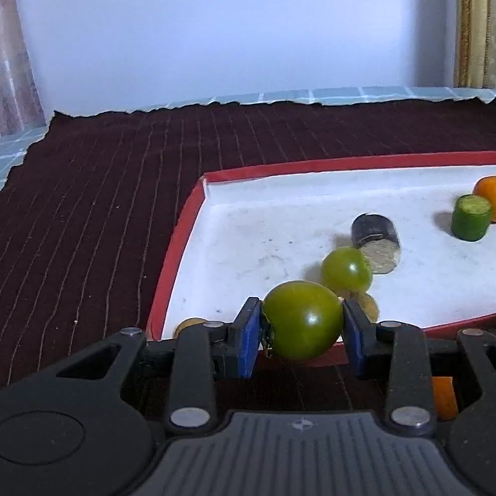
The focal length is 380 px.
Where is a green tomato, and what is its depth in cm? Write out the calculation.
Pixel: (303, 313)
Edge pixels: (296, 280), (313, 357)
Size in pixels = √((313 − 296)² + (357 − 280)²) = 79 px
Actual size ≈ 3.0 cm
Distance from the camera = focal length × actual size ÷ size in pixels = 380 × 3.0 ÷ 79 = 14.4 cm
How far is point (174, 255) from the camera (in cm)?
25.0
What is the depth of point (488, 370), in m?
0.072
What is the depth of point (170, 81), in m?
0.914
